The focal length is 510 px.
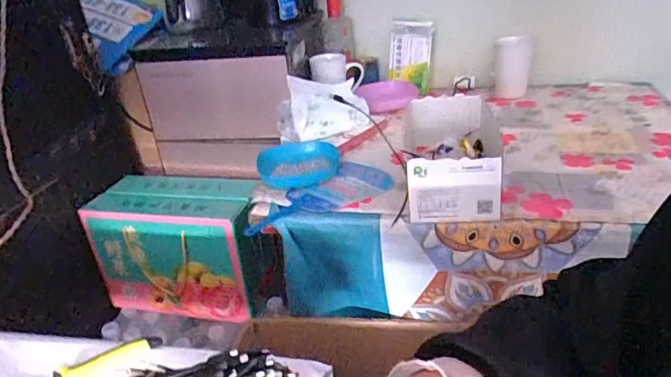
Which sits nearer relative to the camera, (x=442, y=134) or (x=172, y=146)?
(x=442, y=134)

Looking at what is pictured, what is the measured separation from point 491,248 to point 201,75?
618mm

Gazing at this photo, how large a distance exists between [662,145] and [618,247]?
10.84 inches

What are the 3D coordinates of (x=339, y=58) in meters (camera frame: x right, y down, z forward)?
(0.008, -0.277, 1.085)

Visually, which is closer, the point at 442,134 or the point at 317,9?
the point at 442,134

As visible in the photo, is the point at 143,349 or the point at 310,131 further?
the point at 310,131

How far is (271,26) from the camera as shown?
1042 mm

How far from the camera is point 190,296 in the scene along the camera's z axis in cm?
100.0

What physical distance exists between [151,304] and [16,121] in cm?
42.4

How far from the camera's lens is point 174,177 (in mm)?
1074

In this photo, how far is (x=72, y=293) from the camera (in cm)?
100.4

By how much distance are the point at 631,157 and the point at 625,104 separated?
10.66 inches

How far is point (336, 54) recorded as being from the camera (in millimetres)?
1089

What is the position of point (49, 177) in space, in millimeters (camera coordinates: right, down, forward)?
(-526, -19, 936)

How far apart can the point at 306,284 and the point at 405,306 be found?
0.163 m

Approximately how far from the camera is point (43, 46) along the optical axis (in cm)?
90.9

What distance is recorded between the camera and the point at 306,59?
42.85 inches

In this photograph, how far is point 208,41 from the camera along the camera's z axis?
42.48 inches

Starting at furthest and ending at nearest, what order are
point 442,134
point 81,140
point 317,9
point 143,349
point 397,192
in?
point 317,9, point 81,140, point 442,134, point 397,192, point 143,349

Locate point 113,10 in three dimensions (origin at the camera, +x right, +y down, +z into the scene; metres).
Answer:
(-0.492, -0.394, 1.128)

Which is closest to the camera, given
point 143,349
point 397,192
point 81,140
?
point 143,349

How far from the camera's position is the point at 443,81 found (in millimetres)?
1195

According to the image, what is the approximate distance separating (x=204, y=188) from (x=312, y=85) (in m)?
0.298
